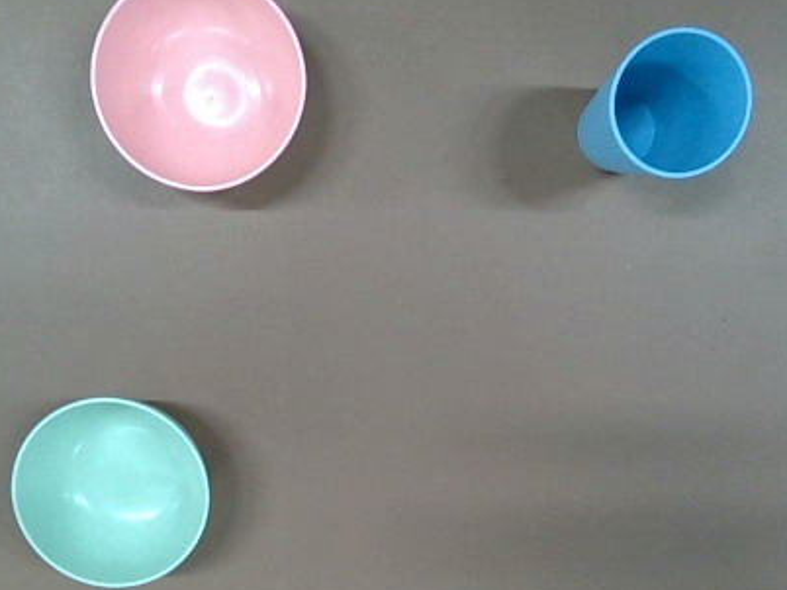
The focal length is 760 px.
Question: Does the green bowl at [108, 479] fit in 30 centimetres of space side to side? Reply YES or NO.
Answer: YES.

Question: From where this photo was taken, how far away is the green bowl at [108, 479]?
Answer: 56.7 centimetres.

